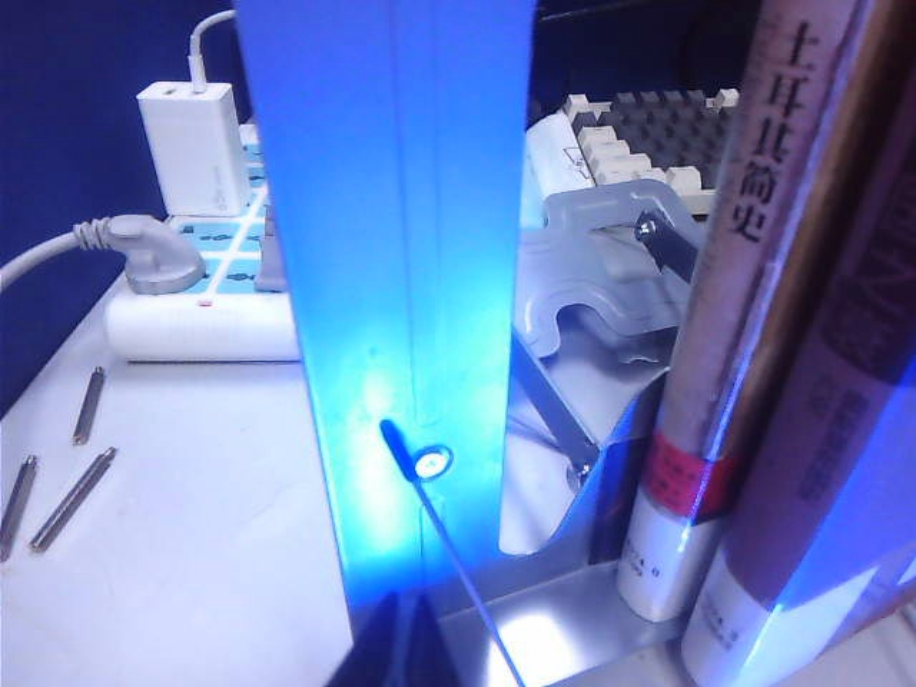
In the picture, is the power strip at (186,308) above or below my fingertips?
Above.

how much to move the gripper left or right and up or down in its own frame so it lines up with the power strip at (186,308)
Left: 12.6 cm, down: 5.4 cm.

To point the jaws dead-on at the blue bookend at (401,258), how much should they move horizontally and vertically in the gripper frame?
Left: 0.1 cm, up: 4.3 cm.

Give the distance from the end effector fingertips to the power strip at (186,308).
Approximately 25.2 cm.

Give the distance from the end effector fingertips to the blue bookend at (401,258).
Approximately 5.1 cm.

